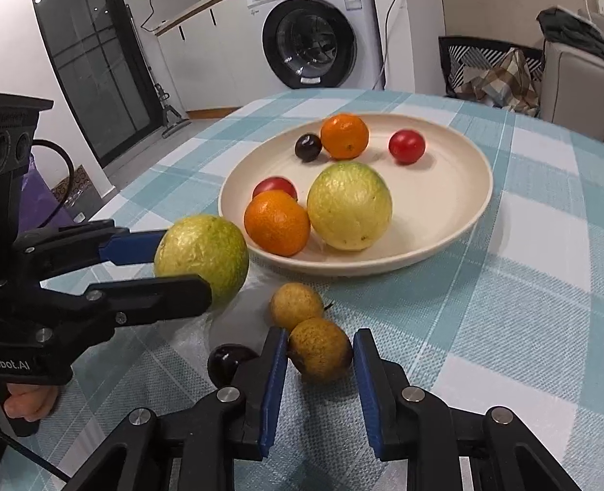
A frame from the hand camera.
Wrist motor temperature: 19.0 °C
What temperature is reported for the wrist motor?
19.0 °C
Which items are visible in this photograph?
The photograph shows two black grippers, several round fruits of various colours, a plate, a checked tablecloth, part of a hand and a front-loading washing machine.
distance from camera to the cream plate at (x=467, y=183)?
18.8 cm
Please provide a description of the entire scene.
Two black grippers reach over a table covered with a teal and white checked cloth, one holding a yellow-green fruit and the other positioned around a small brown fruit. A cream plate bearing orange, red, yellow and dark round fruits rests on the table. A front-loading washing machine and white cabinets stand in the background.
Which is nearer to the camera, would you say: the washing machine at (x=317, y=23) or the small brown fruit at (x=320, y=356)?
the small brown fruit
